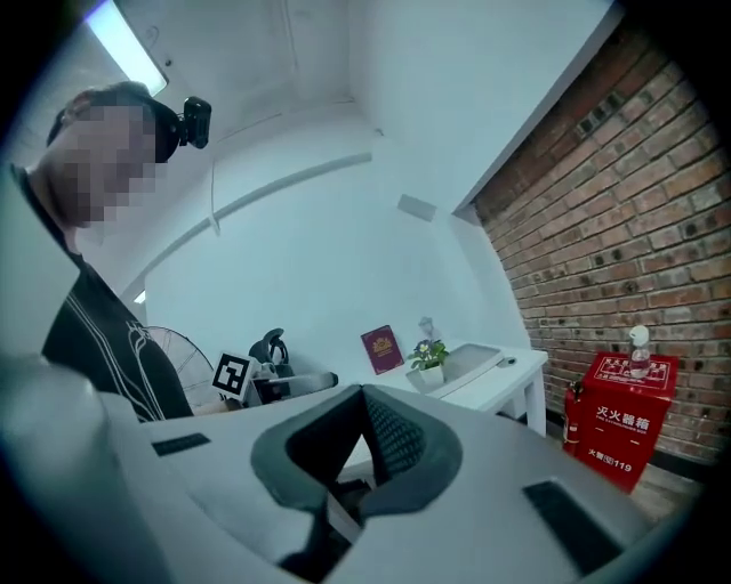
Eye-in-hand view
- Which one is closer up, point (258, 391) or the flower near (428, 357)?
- Comparing point (258, 391) and the flower near (428, 357), the smaller distance from the camera belongs to point (258, 391).
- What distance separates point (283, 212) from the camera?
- The distance between the camera and point (283, 212) comes out to 99.6 cm.
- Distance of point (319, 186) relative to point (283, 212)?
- Going straight from point (283, 212) to point (319, 186) covers 29.6 cm.
